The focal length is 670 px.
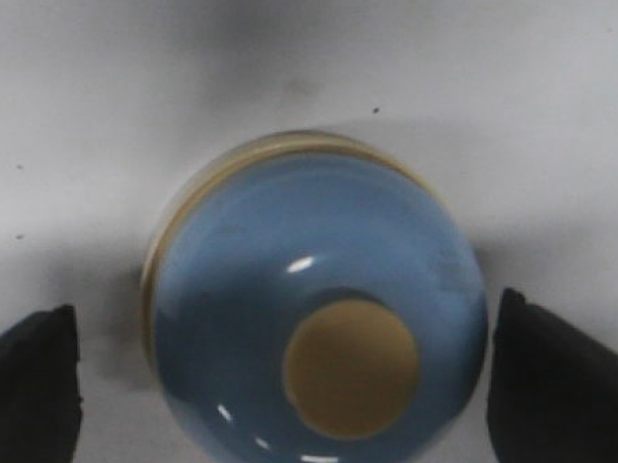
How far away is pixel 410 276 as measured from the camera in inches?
4.11

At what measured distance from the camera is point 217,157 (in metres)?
0.13

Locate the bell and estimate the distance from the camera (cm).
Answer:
(317, 330), 9.8 cm

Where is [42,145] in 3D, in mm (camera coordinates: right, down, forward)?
(-52, -17, 129)

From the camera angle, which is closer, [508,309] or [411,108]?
[508,309]

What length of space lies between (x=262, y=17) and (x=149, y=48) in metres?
0.02

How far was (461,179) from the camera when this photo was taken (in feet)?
0.47

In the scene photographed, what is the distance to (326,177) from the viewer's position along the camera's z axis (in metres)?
0.11

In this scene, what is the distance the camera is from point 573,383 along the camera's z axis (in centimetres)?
9.1

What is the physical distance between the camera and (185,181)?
13.4cm

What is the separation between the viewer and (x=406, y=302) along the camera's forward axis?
0.340 feet

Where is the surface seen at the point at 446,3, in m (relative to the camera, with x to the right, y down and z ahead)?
(0.028, -0.046, 0.136)

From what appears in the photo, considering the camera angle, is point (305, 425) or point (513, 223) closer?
point (305, 425)

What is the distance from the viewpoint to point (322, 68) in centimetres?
13.4

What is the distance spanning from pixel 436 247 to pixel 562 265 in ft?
0.18

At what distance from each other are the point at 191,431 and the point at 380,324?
3.7 cm

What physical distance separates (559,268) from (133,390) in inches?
3.70
